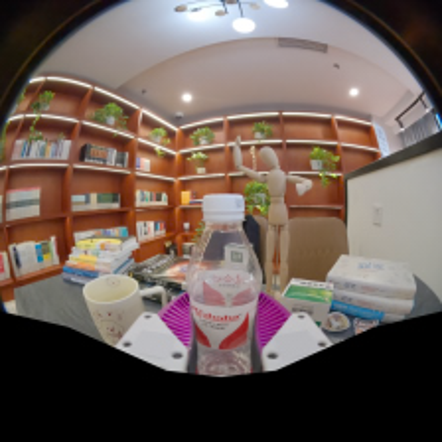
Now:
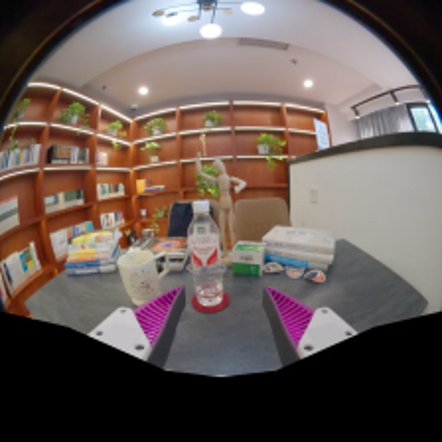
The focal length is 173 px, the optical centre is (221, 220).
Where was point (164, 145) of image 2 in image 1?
[212, 156]
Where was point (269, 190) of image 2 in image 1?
[322, 211]
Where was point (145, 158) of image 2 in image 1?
[191, 169]
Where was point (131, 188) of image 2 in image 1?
[175, 199]
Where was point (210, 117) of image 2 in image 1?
[259, 128]
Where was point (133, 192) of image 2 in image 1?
[177, 203]
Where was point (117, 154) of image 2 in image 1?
[161, 163]
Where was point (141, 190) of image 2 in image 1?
[185, 202]
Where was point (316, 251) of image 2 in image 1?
[396, 296]
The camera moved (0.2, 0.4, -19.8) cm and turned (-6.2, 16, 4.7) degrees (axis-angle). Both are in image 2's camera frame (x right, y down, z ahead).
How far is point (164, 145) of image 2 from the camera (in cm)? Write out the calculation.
Match in image 1: (212, 156)
Lens distortion: too large to triangulate
Estimated depth ≈ 239.1 cm
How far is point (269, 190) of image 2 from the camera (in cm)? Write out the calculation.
Match in image 1: (322, 211)
Lens distortion: too large to triangulate
Estimated depth ≈ 246.2 cm
